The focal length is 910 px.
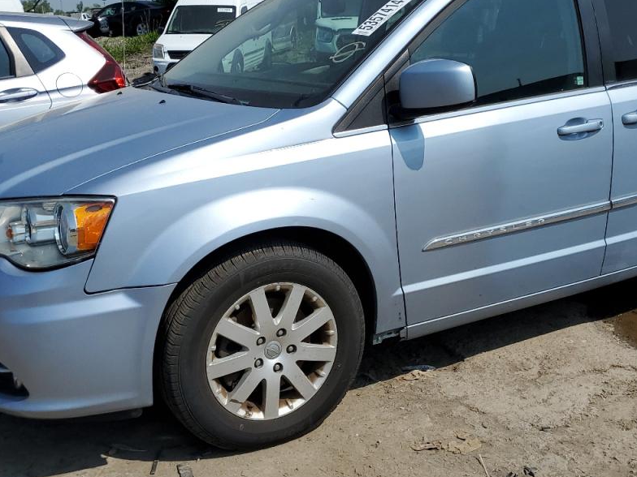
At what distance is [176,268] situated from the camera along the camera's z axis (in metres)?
3.05

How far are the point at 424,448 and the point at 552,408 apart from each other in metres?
0.62

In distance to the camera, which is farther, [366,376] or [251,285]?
[366,376]

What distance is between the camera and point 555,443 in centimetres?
335

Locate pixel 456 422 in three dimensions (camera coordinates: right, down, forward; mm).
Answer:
(542, 722, 3560)

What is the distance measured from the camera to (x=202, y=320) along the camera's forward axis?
312cm

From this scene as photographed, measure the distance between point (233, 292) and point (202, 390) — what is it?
36cm

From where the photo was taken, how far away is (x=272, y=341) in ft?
10.7

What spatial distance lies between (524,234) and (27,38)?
13.2 feet

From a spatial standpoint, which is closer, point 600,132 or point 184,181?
point 184,181

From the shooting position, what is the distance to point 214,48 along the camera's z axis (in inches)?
176

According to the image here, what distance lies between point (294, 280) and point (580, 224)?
1428mm

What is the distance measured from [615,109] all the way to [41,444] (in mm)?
2743

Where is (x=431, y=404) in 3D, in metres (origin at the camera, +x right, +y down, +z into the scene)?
(0.47, 0.68, 3.72)

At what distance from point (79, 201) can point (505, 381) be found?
1.97 metres

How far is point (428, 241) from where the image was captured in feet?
11.6

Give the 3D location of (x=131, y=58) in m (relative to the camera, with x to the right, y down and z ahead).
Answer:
(-4.83, -4.68, 23.61)

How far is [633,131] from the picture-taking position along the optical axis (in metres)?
3.97

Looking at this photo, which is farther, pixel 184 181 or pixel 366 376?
pixel 366 376

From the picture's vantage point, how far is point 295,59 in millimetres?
3810

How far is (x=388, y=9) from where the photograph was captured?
3663 mm
